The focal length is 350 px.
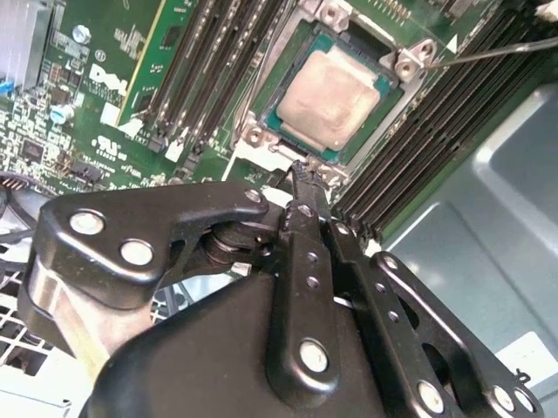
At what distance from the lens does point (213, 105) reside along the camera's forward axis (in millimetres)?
185

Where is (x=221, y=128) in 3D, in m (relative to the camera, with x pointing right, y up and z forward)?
(-0.031, 0.044, 0.193)

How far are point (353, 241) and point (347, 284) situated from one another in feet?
0.080

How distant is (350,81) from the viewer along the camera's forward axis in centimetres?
17.2

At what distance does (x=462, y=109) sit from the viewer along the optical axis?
0.611 ft

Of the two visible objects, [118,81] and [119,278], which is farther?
[118,81]

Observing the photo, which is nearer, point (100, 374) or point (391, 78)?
point (100, 374)

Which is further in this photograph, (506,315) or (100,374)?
(506,315)

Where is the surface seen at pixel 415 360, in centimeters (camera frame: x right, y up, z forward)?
(2.9, -3.2, 7.3)

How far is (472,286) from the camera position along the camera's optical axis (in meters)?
0.165

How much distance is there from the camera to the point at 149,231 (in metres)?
0.075

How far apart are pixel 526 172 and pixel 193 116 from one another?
173mm

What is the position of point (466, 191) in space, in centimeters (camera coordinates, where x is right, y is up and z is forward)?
(10.7, 0.9, 19.4)

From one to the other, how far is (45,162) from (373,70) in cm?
19.5

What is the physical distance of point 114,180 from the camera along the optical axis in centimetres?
21.3

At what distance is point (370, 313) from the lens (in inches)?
3.29

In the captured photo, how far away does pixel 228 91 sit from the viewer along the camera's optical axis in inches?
7.13

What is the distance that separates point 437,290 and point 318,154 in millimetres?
97

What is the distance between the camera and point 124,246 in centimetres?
6.7

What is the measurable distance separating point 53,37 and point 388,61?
0.545ft

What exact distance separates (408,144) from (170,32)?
136mm

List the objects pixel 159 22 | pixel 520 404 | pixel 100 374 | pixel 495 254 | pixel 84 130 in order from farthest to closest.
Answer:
pixel 84 130 → pixel 495 254 → pixel 159 22 → pixel 520 404 → pixel 100 374

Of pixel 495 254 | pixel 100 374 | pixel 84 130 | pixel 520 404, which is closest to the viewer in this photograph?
pixel 100 374
